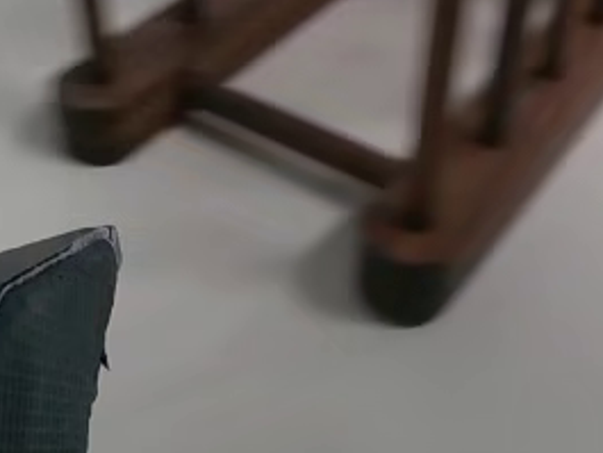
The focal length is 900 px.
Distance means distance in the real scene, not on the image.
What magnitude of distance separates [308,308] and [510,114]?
6.8 cm

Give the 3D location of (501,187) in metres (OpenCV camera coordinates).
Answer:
(0.047, -0.009, 0.210)

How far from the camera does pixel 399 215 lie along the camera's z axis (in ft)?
0.649

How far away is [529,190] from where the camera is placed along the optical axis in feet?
0.749

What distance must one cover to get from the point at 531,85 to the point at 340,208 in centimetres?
6.3

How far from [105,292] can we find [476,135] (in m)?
0.140

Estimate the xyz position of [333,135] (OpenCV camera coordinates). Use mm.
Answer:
(8, -24, 232)

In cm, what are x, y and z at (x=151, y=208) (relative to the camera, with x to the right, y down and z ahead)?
(-3.7, -0.5, 23.0)

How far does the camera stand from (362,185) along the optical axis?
238mm

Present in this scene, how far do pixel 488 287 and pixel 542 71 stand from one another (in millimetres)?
68

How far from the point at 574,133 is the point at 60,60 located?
6.09 inches

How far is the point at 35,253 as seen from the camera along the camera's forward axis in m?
0.088

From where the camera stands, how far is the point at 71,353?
9.0 cm

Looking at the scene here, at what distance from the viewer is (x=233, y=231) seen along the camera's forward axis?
0.224 meters

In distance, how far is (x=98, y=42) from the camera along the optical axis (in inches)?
9.15

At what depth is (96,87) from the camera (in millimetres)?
238

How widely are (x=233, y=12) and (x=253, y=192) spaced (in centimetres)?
6.6

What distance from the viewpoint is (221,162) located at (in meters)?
0.244
